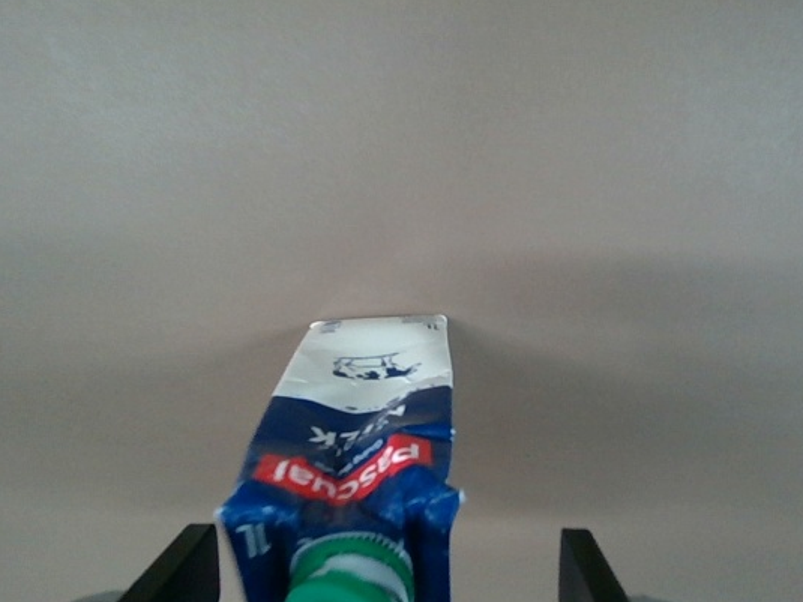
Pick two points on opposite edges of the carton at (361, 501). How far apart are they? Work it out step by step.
True span ≈ 5.9 cm
Edges: (224, 503), (459, 501)
Span in pixels = √((459 − 224)² + (503 − 501)²) = 235 px
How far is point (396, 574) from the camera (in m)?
0.142
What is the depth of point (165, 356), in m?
0.319
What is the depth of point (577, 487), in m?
0.345
